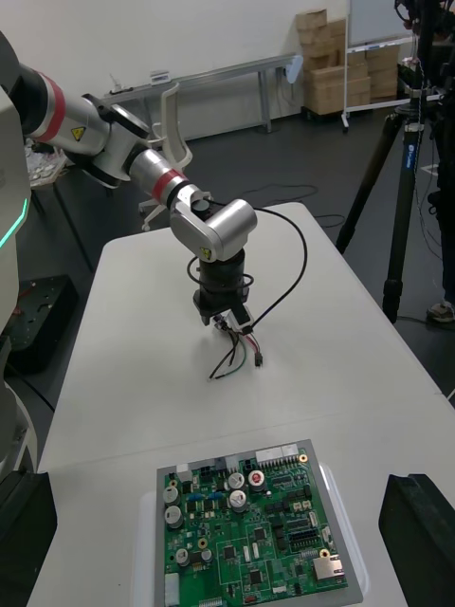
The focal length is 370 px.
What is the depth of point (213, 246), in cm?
61.6
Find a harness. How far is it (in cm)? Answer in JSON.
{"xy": [258, 359], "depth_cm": 76.4}
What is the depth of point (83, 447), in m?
0.68
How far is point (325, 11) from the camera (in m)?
4.24
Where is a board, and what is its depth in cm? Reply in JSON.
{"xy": [252, 531], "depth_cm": 38.1}
